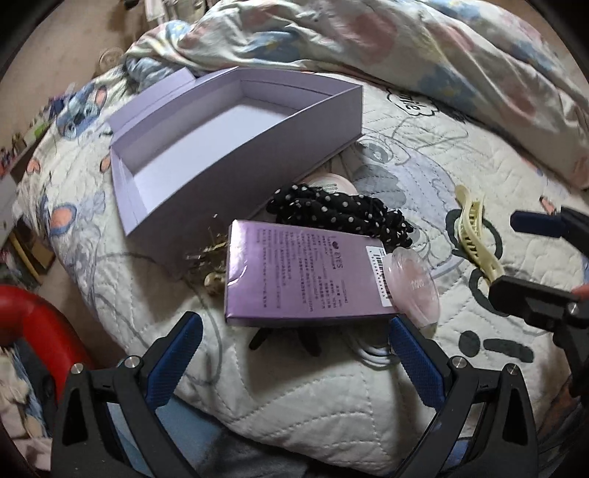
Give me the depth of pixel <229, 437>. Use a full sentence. Pixel <229, 437> appears at a camera distance of 11.6 cm.
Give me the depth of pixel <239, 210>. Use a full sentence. Pixel <239, 210> appears at a camera distance of 15.7 cm.
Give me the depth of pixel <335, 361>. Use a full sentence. Pixel <335, 361> appears at a camera distance of 11.2 cm.
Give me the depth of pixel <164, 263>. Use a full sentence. Pixel <164, 263> appears at a camera distance of 13.5 cm.
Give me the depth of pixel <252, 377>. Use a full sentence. Pixel <252, 377> appears at a camera distance of 11.3 cm.
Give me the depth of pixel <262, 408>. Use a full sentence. Pixel <262, 408> appears at a camera distance of 10.5 cm.
